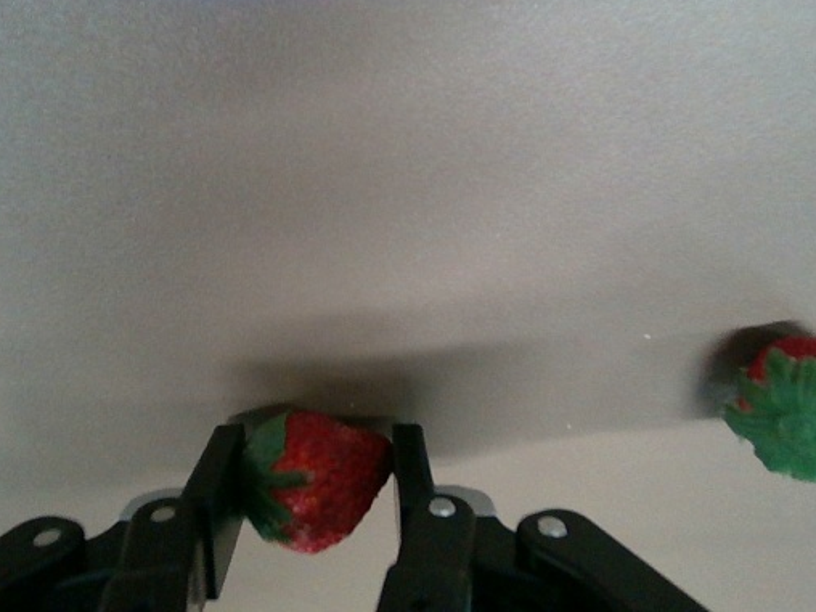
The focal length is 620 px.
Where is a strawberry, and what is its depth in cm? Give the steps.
Location: (317, 471)
Endpoints: (243, 459), (372, 504)
Apparent size = √((372 - 243)² + (504 - 459)²) = 137 px
Physical size ≈ 3.2 cm
Depth = focal length × physical size / apparent size = 620 × 3.2 / 137 = 14.5 cm
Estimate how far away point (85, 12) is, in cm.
10.7
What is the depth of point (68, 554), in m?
0.105
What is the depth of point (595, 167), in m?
0.124
